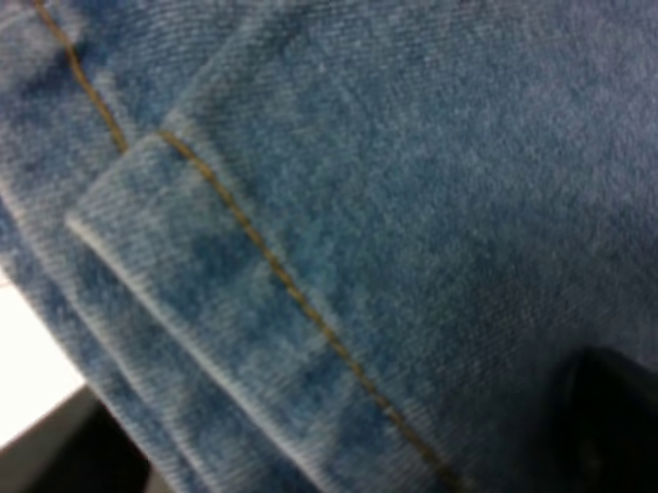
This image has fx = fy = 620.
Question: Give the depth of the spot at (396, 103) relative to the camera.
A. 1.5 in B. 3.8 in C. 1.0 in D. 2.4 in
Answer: B

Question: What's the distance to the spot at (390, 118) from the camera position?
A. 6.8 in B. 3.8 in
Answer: B

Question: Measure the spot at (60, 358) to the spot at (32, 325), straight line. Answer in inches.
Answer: 0.3 in

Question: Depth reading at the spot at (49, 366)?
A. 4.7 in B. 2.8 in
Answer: A

